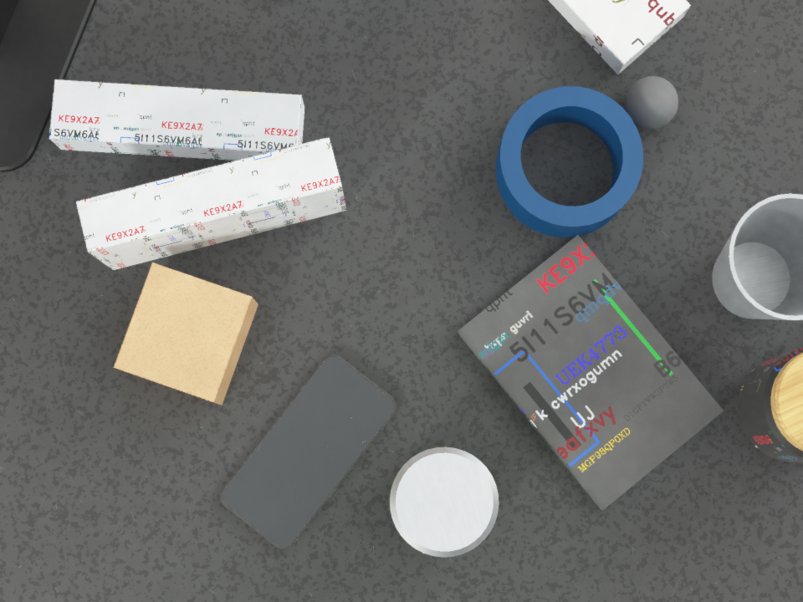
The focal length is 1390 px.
From the viewpoint of this photo, the cup at (x=764, y=262) is 42.0 inches away.
The camera is separated from the box at (x=212, y=205) by 38.7 inches.
The camera is separated from the book at (x=590, y=372) by 41.2 inches.
The Euclidean distance from the book at (x=590, y=372) to the box at (x=212, y=205) measures 12.1 inches.
A straight line from the cup at (x=764, y=262) to point (x=108, y=420) would be 20.3 inches long.
Point (x=54, y=213) lies at roughly 42.3 inches from the camera.
The distance from the camera to point (x=274, y=456) is 41.1 inches.
